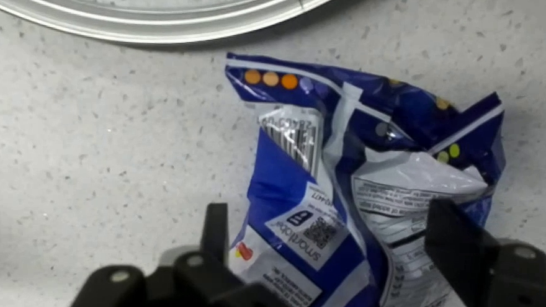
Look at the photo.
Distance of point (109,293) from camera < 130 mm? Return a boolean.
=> true
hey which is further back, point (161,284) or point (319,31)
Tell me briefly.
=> Point (319,31) is further.
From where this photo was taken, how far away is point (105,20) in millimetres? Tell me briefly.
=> About 173 mm.
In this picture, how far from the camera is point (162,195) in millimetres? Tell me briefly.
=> Maybe 224 mm.
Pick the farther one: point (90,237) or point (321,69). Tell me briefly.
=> Point (90,237) is more distant.
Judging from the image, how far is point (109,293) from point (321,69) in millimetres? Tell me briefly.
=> About 104 mm apart.
